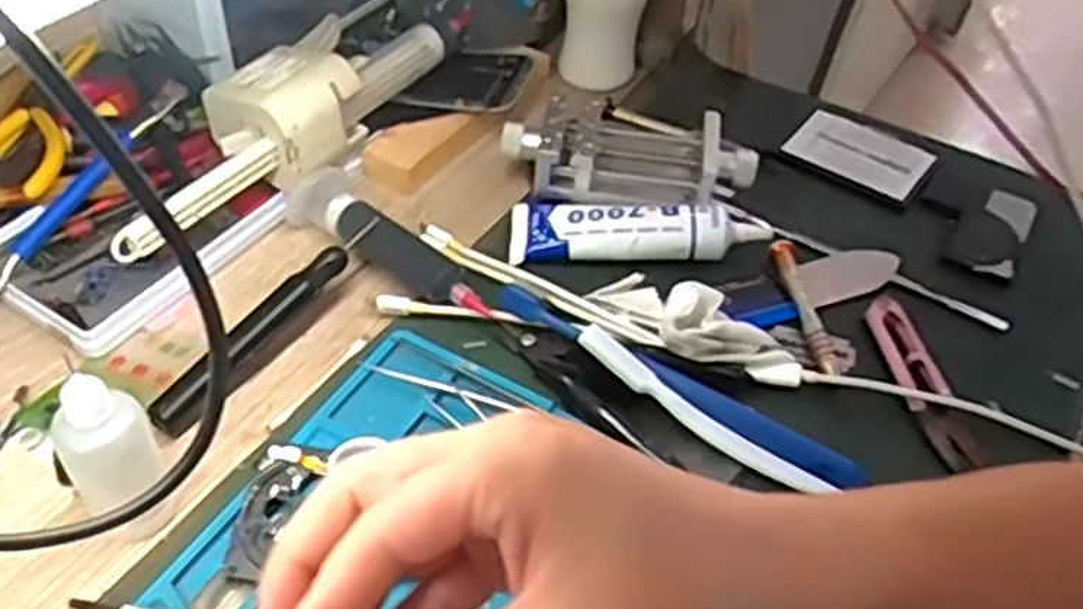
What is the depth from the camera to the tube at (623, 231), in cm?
49.6
